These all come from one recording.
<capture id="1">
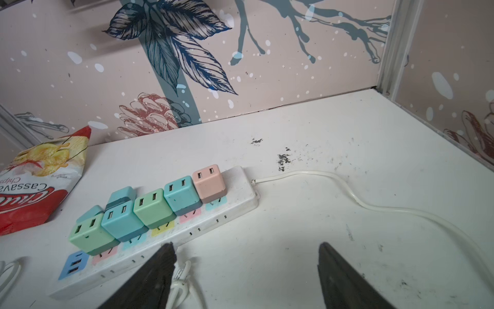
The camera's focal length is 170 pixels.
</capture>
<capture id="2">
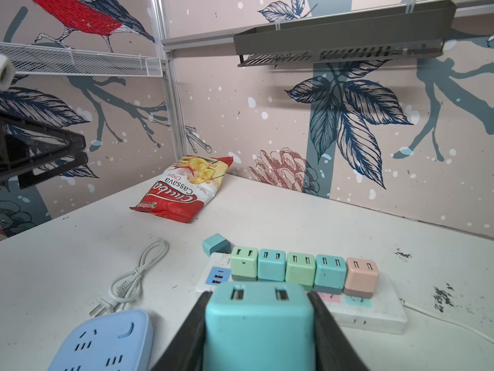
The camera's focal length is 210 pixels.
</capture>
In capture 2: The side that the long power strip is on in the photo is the right.
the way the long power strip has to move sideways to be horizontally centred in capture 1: right.
